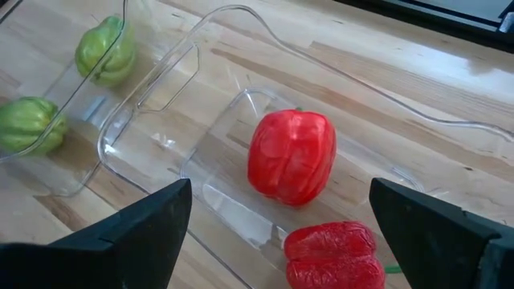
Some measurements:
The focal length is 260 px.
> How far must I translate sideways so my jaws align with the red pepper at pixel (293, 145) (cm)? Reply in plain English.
Best guess: 1.4 centimeters to the right.
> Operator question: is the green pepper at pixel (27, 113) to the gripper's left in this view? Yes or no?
Yes.
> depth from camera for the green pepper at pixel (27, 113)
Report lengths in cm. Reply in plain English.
I'd say 28.1 centimeters.
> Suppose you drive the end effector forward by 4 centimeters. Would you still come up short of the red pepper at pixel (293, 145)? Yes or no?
Yes.
